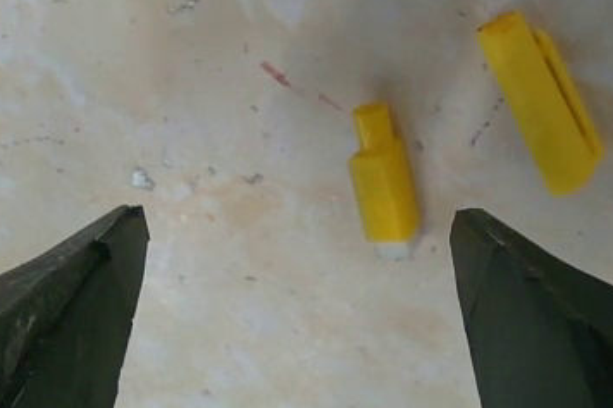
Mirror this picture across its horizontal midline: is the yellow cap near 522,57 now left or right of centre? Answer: right
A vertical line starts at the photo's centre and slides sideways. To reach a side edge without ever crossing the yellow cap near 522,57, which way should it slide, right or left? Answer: left
